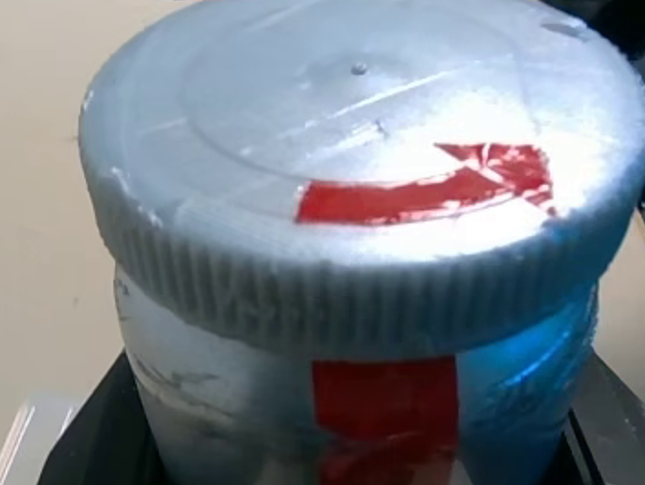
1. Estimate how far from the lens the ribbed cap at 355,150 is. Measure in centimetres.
6.3
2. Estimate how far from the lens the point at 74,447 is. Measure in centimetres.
8.5
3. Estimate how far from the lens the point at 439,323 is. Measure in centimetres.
5.6
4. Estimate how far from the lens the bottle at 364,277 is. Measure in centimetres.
5.4
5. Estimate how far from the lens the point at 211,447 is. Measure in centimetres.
7.4
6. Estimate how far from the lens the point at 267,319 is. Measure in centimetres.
5.7
